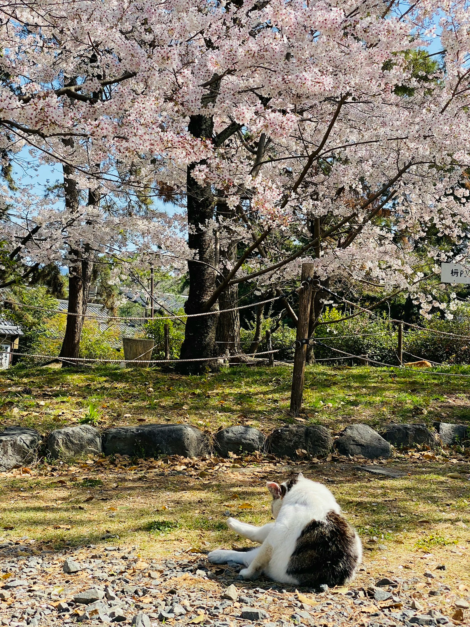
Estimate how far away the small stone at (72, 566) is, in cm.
312.9
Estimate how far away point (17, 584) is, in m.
2.943
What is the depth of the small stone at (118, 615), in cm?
255.1
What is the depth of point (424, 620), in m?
2.625
